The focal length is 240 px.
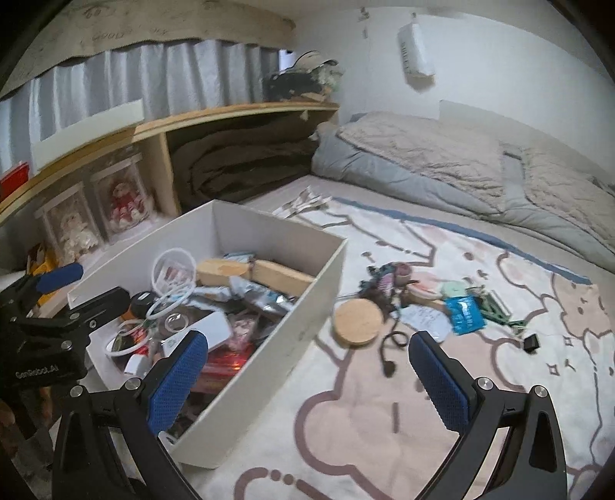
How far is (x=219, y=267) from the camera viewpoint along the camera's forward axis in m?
0.325

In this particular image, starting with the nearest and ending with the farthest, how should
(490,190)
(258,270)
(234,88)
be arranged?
1. (258,270)
2. (490,190)
3. (234,88)

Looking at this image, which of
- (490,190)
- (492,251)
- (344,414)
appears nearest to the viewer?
(344,414)

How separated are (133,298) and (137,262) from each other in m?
0.056

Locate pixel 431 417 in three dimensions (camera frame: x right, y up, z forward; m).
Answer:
(0.139, -0.175, 0.202)

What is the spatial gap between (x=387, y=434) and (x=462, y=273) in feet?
1.155

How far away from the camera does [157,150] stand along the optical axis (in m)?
0.476

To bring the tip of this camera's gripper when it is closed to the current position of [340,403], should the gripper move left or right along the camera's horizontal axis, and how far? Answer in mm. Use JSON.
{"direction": "right", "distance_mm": 34}

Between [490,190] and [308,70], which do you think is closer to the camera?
[490,190]

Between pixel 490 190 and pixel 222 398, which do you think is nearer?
pixel 222 398

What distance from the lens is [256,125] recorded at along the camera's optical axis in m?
0.766

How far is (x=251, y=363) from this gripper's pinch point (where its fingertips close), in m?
0.069

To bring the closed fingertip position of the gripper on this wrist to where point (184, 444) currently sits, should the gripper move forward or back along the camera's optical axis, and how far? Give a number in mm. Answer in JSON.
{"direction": "back", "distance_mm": 21}

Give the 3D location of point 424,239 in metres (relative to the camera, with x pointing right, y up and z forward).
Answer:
(0.264, 0.058, 0.500)

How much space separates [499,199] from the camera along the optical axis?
0.613 m

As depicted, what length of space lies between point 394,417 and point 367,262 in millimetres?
306

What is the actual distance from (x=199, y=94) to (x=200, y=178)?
1.900 ft

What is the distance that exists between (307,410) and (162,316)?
0.203 metres

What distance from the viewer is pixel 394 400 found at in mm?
230

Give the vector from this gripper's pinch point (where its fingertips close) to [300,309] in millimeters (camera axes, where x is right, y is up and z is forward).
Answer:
(-10, -6, 92)

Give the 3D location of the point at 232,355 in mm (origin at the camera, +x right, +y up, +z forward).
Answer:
(-78, -93, 220)

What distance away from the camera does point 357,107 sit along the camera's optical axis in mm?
1084

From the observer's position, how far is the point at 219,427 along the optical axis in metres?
0.146

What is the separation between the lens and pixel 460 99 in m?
0.768

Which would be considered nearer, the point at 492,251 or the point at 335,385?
the point at 335,385

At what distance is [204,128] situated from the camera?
1.970 ft

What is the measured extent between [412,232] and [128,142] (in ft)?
2.350
